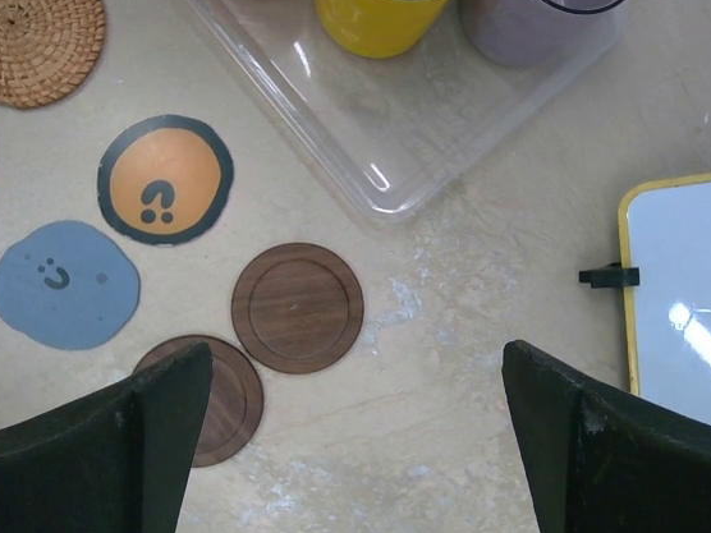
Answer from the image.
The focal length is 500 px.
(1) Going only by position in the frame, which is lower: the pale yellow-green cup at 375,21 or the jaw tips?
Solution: The jaw tips.
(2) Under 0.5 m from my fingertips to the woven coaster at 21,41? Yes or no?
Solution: Yes.
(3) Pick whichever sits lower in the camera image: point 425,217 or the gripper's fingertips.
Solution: The gripper's fingertips.
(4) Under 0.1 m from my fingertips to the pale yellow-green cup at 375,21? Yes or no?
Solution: No.
